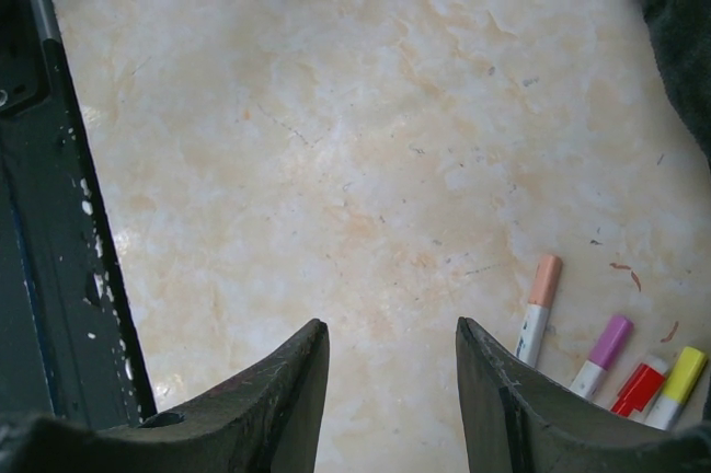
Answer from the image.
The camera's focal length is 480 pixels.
With x set to the small brown pen cap located at column 551, row 263's center column, would img[:, x:] contain the yellow cap located at column 690, row 361's center?
A: no B: yes
B
Taking image rows numbered from the top, is the row of the small brown pen cap located at column 551, row 263 minus the row of the yellow cap located at column 690, row 361 positive or negative?
A: negative B: positive
A
With a barrier placed midway between the small brown pen cap located at column 551, row 263 and the yellow cap located at column 690, row 361, which side of it in the image, left or right, would the arm reach to grab the small brown pen cap located at column 551, row 263?
A: right B: left
B
Would the centre of the photo get closer to the pink cap located at column 609, row 344 if the pink cap located at column 609, row 344 were nudged slightly leftward?
A: no B: yes
B
Sweeping a ruler's edge top-to-bottom across the picture, which object does it meet first, the small brown pen cap located at column 551, row 263 or the yellow cap located at column 690, row 361?
A: the yellow cap B: the small brown pen cap
B
